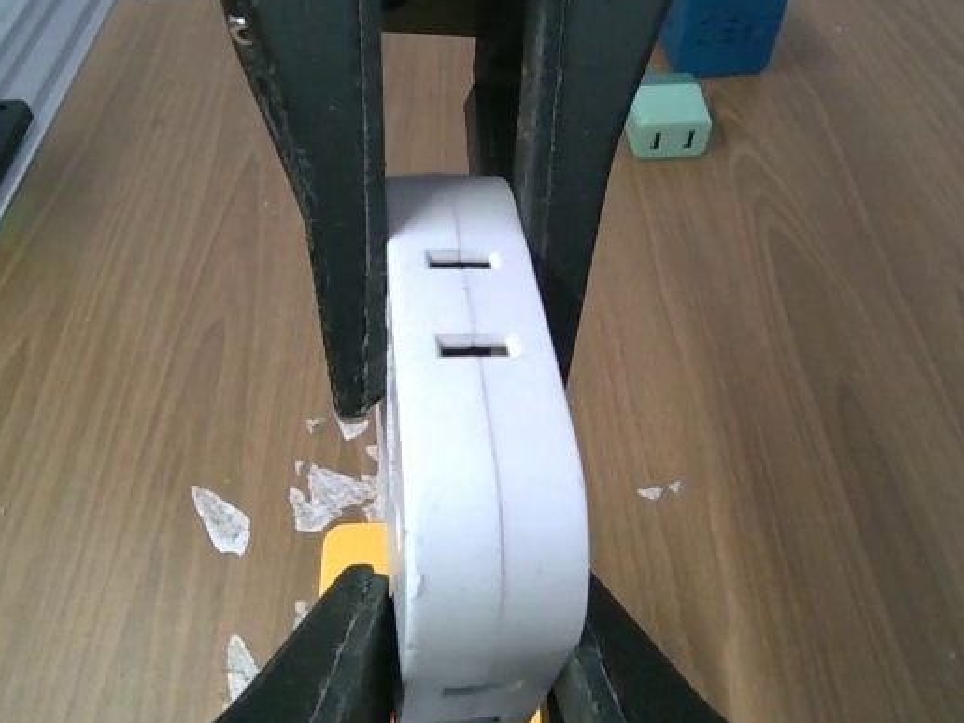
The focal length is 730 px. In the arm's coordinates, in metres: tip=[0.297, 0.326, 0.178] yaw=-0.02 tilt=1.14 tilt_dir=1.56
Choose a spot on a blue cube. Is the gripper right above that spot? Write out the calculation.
Blue cube: at (720, 28)
Spot straight below the gripper: (468, 605)
Error right in the picture: about 0.149 m
Error up in the picture: about 0.382 m
Picture right, in the arm's axes = (cos(yaw), sin(yaw)) = (cos(-0.02), sin(-0.02)) = (1.000, -0.020)
Picture up, in the arm's axes = (-sin(yaw), cos(yaw)) = (0.020, 1.000)
Move = error right * picture right + error up * picture up = 0.149 * (1.000, -0.020) + 0.382 * (0.020, 1.000) = (0.157, 0.379) m
Goal = tip + move = (0.297, 0.326) + (0.157, 0.379) = (0.454, 0.705) m
Distance to move = sqrt(0.157^2 + 0.379^2) = 0.410 m
Lined up (within 0.02 m)? 0.410 >= 0.02, so no
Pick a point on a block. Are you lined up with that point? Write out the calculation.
Block: at (671, 116)
Spot straight below the gripper: (468, 605)
Error right in the picture: about 0.109 m
Error up in the picture: about 0.307 m
Picture right, in the arm's axes = (cos(yaw), sin(yaw)) = (cos(-0.02), sin(-0.02)) = (1.000, -0.020)
Picture up, in the arm's axes = (-sin(yaw), cos(yaw)) = (0.020, 1.000)
Move = error right * picture right + error up * picture up = 0.109 * (1.000, -0.020) + 0.307 * (0.020, 1.000) = (0.115, 0.305) m
Goal = tip + move = (0.297, 0.326) + (0.115, 0.305) = (0.412, 0.631) m
Distance to move = sqrt(0.115^2 + 0.305^2) = 0.326 m
Lined up (within 0.02 m)? 0.326 >= 0.02, so no
